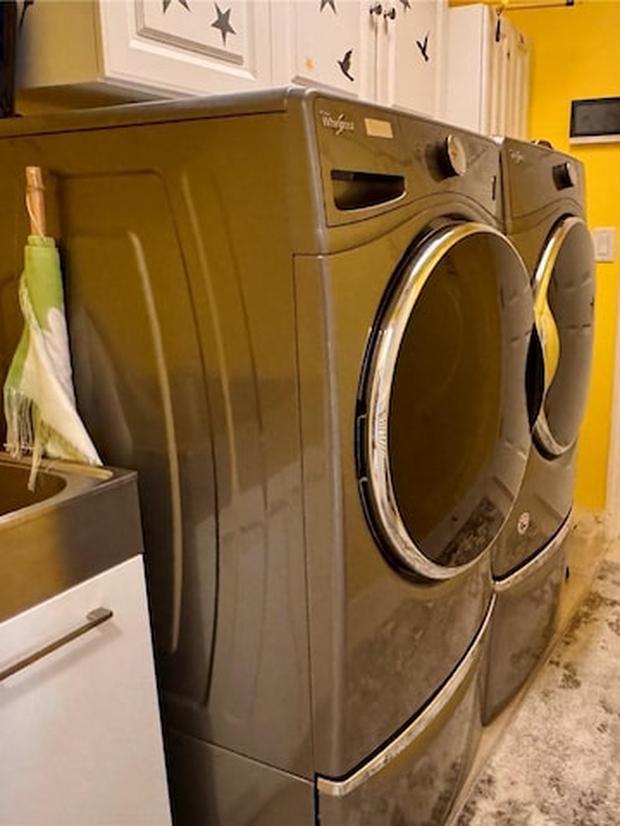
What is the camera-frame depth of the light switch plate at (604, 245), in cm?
265.6
